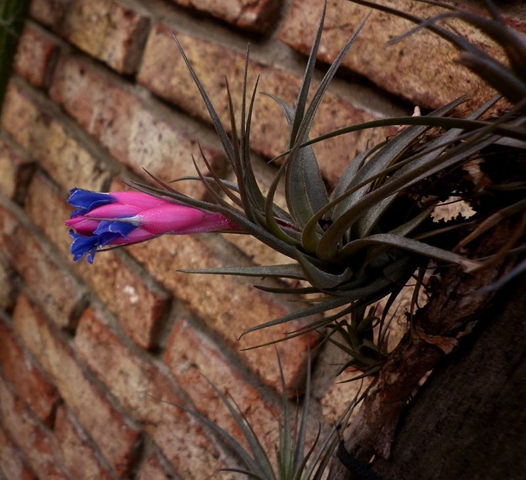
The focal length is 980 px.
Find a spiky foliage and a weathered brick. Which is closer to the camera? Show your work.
Spiky foliage: at (287, 440), depth ≈ 62.2 cm
Weathered brick: at (266, 110), depth ≈ 81.6 cm
Comparison: 62.2 < 81.6
Closer to the camera: spiky foliage
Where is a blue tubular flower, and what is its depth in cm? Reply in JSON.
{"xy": [131, 219], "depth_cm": 51.0}
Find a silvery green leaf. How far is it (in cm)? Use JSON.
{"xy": [255, 271], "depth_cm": 50.5}
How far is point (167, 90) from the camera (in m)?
0.920
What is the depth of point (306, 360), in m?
0.786
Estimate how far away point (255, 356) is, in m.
0.826
